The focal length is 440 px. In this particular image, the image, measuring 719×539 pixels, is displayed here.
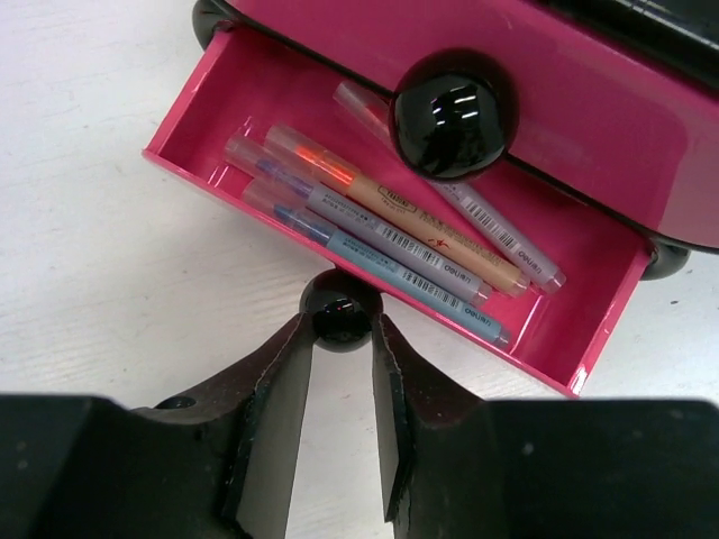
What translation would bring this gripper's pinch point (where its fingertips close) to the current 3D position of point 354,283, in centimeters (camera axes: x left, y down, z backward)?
(-0.4, -1.4, -0.8)

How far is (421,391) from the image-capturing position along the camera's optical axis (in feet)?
0.274

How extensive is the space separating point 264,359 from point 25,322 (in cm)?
21.2

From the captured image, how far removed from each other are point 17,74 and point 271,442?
29.0 cm

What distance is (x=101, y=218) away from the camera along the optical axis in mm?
247

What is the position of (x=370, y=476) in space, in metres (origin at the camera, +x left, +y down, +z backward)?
(-0.006, 0.110, -0.240)

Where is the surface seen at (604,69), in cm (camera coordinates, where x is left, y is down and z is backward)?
(-4.8, -4.1, -8.6)

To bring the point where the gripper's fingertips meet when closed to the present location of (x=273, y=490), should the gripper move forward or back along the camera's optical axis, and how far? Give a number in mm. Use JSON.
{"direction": "back", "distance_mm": 63}

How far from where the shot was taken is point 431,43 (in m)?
0.103

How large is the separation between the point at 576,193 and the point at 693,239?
0.113 ft

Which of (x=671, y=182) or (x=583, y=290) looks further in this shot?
(x=583, y=290)

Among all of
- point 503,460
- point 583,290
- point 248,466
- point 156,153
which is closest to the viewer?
point 503,460

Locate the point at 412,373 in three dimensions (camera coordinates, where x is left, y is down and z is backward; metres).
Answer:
(-0.011, 0.021, -0.094)

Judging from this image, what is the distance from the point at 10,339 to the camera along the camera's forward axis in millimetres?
237

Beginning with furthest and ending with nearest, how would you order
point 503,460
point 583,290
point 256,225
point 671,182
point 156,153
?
point 256,225 → point 583,290 → point 156,153 → point 671,182 → point 503,460

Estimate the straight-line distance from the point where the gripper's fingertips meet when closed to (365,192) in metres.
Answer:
0.053

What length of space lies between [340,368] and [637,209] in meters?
0.167

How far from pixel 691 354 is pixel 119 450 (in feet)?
1.028

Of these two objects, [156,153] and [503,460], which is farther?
[156,153]

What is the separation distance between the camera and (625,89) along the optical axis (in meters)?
0.088

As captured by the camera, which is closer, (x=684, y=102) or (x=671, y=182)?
(x=684, y=102)

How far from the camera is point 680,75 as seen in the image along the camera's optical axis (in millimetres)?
81

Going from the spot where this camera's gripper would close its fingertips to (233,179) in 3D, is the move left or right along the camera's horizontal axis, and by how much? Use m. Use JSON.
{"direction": "left", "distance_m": 0.045}

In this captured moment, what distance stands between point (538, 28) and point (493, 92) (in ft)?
0.047

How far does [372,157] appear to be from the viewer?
17.8cm

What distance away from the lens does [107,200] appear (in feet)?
0.814

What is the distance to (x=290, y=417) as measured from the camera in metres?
0.106
